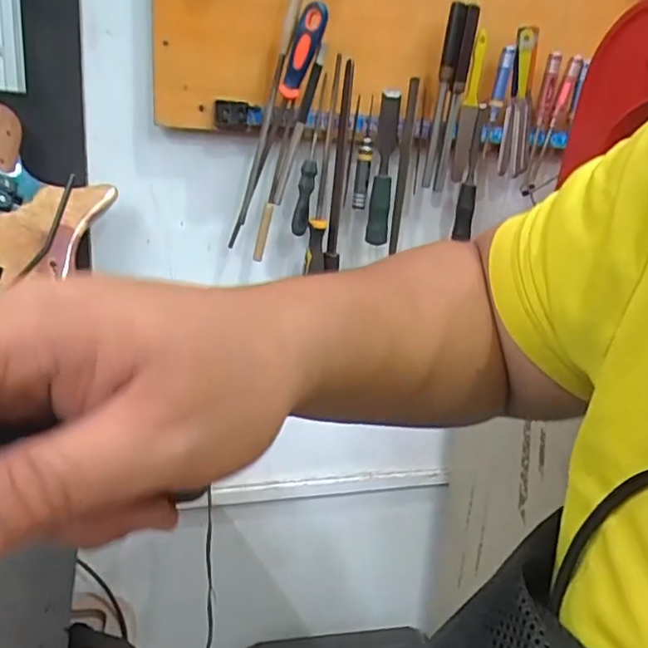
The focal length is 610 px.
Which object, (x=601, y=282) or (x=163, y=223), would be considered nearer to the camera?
(x=601, y=282)

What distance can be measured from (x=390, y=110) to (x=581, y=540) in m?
0.593

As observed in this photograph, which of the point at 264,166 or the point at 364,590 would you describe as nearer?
the point at 264,166

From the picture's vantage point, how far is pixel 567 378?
32.4 centimetres

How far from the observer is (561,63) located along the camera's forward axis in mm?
753

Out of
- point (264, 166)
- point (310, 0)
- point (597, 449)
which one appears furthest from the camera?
point (264, 166)

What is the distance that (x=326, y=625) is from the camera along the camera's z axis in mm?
987

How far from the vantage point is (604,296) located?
0.913 feet

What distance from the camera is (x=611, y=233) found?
0.278 m

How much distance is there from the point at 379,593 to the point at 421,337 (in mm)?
829

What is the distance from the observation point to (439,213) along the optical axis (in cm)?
85.9

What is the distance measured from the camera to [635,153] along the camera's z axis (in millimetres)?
284

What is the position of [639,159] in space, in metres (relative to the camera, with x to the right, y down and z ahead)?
(0.143, -0.075, 0.277)

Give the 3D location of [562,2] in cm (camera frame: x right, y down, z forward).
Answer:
(28.3, -38.2, 72.3)

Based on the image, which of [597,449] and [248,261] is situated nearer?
[597,449]

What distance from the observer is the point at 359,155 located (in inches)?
29.63

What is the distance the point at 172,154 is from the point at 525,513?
2.059ft

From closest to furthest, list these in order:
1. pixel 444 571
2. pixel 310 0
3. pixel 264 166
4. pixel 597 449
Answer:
1. pixel 597 449
2. pixel 310 0
3. pixel 264 166
4. pixel 444 571

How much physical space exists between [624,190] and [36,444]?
25.9cm

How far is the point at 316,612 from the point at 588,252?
2.842 feet

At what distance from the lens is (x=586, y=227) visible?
11.63 inches

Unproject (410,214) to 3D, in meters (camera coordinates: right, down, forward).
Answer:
(0.116, -0.146, 0.814)

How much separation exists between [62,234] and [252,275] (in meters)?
0.246
